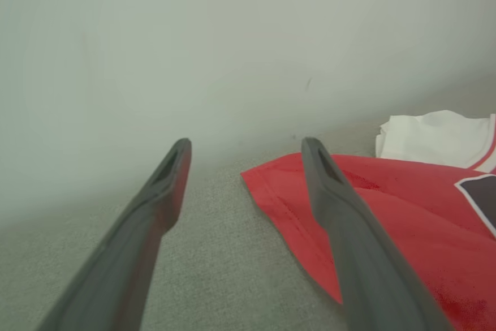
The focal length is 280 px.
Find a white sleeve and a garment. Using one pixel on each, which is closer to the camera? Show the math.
White sleeve: pixel (445, 139), depth ~ 25.4 cm
Garment: pixel (468, 218), depth ~ 17.5 cm
Compare the depths: 17.5 < 25.4
Closer: garment
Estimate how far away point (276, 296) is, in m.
0.173
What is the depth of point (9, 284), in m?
0.211
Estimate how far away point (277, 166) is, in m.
0.265
